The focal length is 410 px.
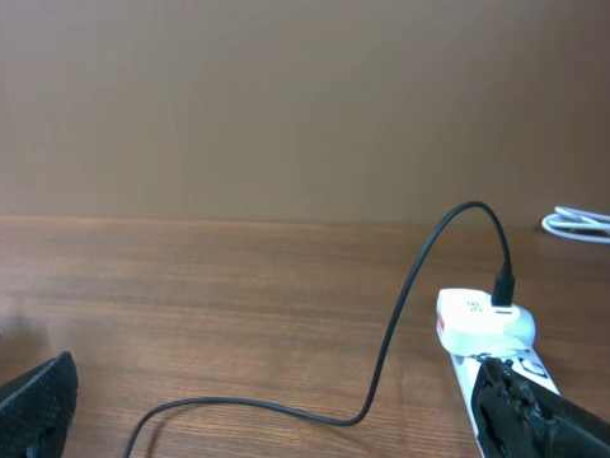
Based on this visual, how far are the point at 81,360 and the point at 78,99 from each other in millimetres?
396

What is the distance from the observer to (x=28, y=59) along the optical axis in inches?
21.69

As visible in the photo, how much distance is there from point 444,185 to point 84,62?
534 millimetres

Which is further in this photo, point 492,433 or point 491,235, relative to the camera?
point 491,235

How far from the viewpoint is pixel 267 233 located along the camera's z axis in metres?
0.60

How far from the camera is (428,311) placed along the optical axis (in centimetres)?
43.2

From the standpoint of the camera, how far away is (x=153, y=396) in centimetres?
32.3

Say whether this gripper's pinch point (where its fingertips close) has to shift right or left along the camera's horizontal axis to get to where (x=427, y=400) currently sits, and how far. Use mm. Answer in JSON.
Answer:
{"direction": "right", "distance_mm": 102}

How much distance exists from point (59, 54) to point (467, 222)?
0.63m

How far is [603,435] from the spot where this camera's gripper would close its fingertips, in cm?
6.0

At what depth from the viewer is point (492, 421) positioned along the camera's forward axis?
0.09 m

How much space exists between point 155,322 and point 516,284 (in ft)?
1.30

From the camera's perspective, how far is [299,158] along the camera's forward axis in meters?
0.59

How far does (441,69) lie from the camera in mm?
535

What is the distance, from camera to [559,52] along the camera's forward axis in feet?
1.71

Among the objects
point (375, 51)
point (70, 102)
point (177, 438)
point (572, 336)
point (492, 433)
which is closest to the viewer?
point (492, 433)

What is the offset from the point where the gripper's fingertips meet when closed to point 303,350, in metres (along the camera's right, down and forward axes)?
(0.005, 0.075, 0.280)

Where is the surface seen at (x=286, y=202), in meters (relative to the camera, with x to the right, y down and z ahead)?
(-0.029, -0.039, 0.625)

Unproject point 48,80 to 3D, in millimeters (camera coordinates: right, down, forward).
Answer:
(-369, -213, 563)

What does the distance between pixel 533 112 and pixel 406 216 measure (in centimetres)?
21.0

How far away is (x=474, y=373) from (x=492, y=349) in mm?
23

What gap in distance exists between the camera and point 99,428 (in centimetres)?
29.4

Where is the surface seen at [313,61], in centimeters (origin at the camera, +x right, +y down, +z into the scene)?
(1.0, -21.8, 53.8)

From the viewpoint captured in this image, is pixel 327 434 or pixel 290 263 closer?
pixel 327 434

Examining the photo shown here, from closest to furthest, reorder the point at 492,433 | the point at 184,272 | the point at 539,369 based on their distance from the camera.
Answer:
the point at 492,433 → the point at 539,369 → the point at 184,272

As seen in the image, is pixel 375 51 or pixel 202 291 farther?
pixel 375 51

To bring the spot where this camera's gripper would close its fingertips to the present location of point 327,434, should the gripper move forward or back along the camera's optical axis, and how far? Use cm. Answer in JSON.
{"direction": "forward", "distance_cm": 20.2}
